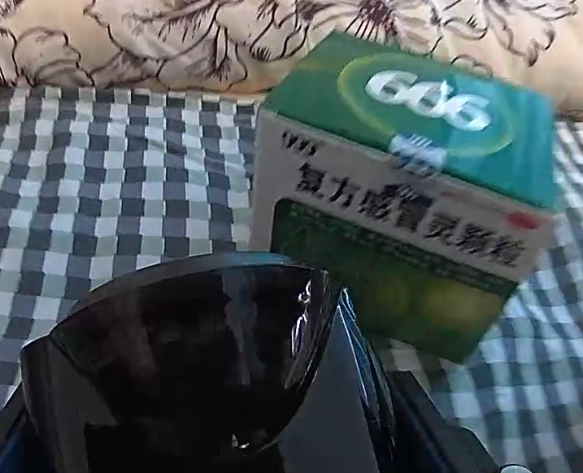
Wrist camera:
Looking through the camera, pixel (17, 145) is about 21 centimeters away.
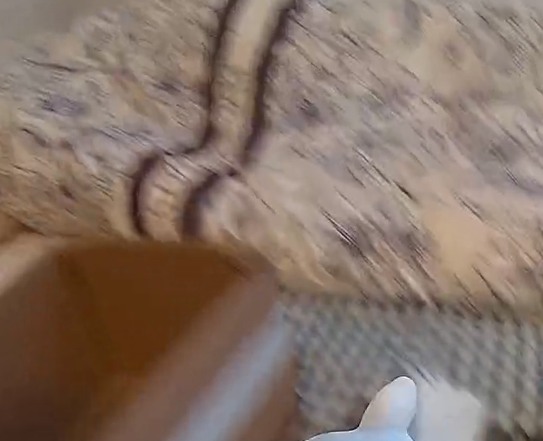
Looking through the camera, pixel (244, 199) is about 59 centimeters away.
